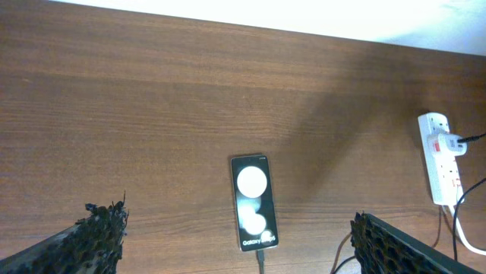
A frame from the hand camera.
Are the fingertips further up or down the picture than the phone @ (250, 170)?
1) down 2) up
1
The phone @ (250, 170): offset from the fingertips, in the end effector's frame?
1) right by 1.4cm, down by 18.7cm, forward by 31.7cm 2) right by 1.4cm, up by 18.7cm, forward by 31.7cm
1
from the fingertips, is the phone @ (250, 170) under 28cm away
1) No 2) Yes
1
